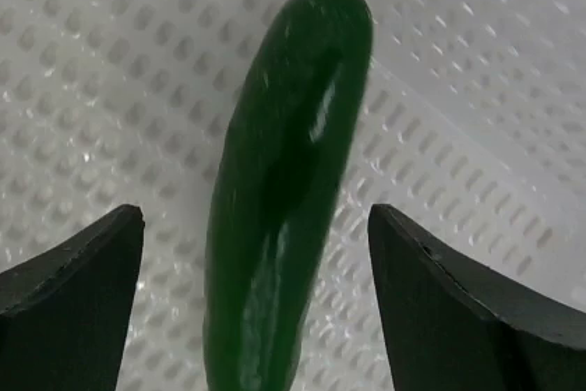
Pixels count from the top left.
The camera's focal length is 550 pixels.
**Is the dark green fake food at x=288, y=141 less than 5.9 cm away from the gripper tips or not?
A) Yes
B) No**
A

